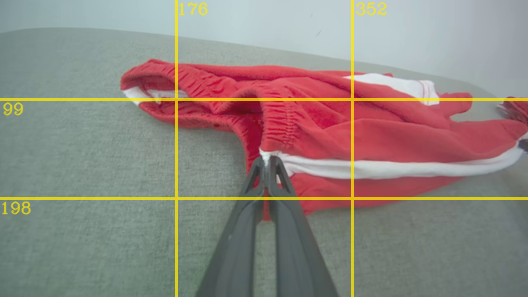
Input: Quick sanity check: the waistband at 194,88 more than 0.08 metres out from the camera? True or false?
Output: true
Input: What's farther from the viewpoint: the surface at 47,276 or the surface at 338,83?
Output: surface at 338,83
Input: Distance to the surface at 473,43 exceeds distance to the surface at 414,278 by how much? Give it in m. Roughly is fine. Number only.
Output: 0.46
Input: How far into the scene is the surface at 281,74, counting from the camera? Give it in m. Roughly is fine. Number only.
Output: 0.18
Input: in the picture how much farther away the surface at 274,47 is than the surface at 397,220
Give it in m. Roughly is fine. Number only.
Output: 0.37
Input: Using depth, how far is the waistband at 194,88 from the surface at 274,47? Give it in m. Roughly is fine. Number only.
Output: 0.45
